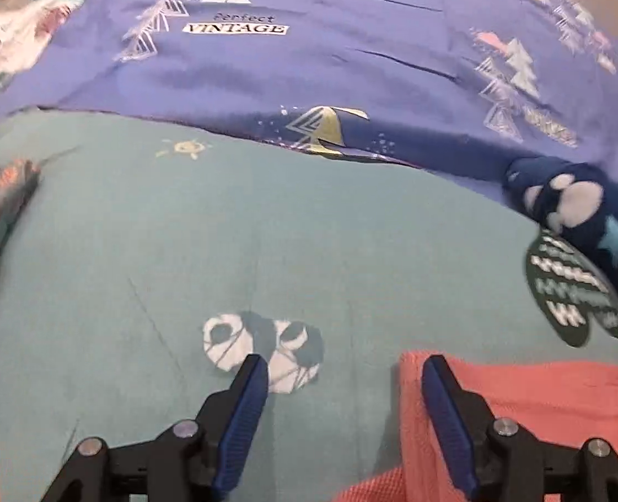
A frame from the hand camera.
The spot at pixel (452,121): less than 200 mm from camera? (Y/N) N
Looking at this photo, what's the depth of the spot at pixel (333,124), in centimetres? 34.6 cm
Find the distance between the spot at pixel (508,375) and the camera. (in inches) 5.4 in
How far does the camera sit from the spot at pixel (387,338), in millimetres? 143 mm
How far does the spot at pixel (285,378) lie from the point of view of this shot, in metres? 0.121 m
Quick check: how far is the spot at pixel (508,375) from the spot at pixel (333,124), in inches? 11.6 in
